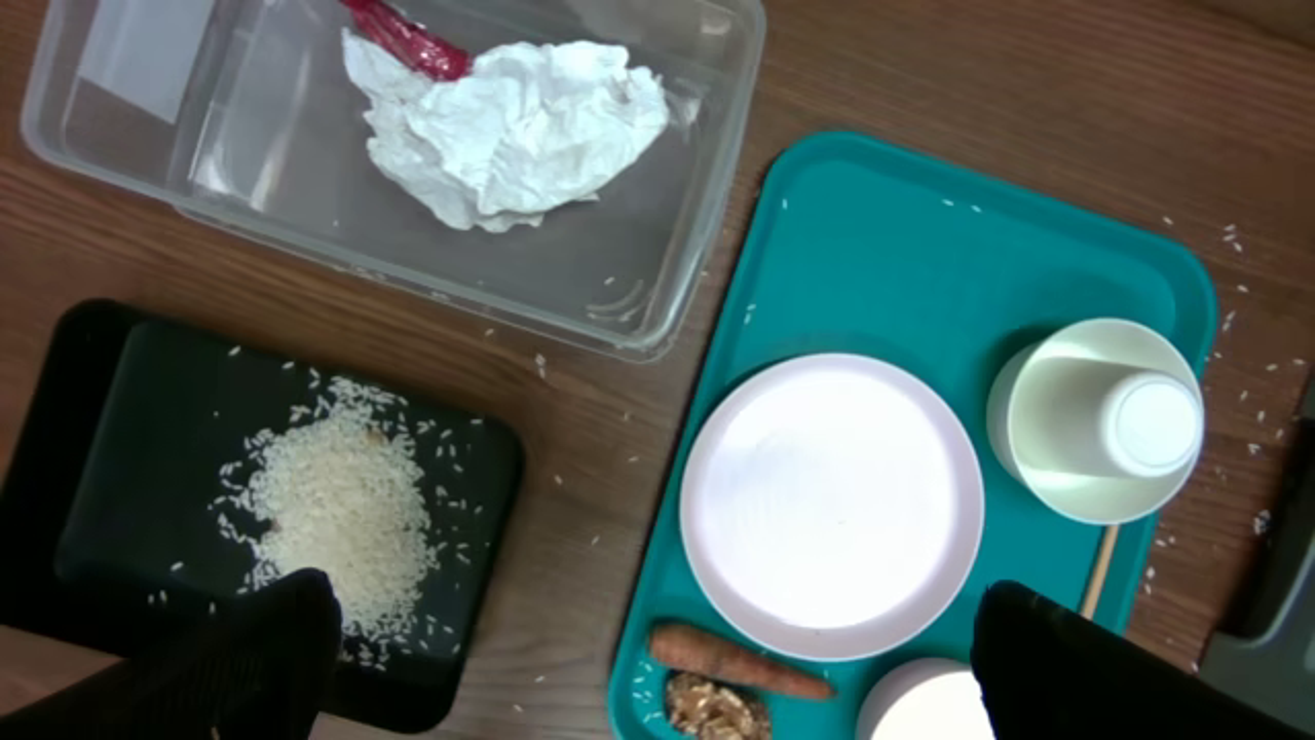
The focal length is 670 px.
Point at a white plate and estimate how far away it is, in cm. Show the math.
Location: (833, 475)
Opposite edges: (832, 354), (832, 658)
Apparent size = 658 - 354 = 304 px
Real size ≈ 18.7 cm
Depth = focal length × real size / apparent size = 670 × 18.7 / 304 = 41.2 cm
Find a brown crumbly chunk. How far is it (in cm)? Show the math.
Location: (714, 710)
Opposite edges: (666, 706), (763, 706)
Apparent size = 763 - 666 = 97 px
Real size ≈ 5.8 cm
Depth = focal length × real size / apparent size = 670 × 5.8 / 97 = 40.1 cm
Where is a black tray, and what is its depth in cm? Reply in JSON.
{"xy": [126, 442], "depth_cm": 40.1}
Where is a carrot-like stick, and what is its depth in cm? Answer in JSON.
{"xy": [691, 650], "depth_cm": 39.4}
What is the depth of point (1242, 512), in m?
0.44
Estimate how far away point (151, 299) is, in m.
0.41
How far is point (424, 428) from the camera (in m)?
0.41
